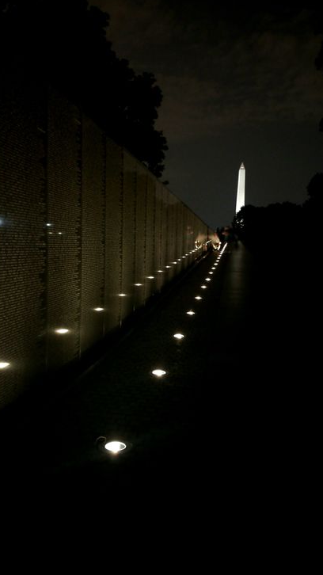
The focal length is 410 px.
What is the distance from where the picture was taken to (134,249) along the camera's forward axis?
12.3 metres

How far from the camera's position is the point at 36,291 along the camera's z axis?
5.94 m

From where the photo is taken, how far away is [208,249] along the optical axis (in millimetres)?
52017

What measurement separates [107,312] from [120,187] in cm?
328

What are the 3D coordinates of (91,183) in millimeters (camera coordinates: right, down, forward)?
(-1390, -2065, 8137)

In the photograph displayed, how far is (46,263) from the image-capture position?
20.3ft

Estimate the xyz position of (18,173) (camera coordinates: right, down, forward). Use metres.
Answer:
(-1.84, -1.46, 5.30)

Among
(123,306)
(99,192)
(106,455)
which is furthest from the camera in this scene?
(123,306)

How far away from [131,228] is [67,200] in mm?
5060

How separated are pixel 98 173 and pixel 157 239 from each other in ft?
25.9

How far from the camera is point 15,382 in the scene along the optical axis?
5.51 metres

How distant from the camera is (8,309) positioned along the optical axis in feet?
17.0

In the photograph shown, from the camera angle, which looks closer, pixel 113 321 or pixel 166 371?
pixel 166 371

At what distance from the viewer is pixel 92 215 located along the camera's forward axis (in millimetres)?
8254

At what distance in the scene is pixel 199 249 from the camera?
127ft

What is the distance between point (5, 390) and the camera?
527 centimetres

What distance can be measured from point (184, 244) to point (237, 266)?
5.93 metres

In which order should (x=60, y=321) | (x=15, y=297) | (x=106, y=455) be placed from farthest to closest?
(x=60, y=321)
(x=15, y=297)
(x=106, y=455)

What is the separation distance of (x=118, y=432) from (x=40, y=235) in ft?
9.69

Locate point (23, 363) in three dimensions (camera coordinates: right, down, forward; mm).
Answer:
(-1909, 1045, 5683)

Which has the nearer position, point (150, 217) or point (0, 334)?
point (0, 334)

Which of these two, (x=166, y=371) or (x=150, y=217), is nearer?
(x=166, y=371)

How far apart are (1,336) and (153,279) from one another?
10874mm
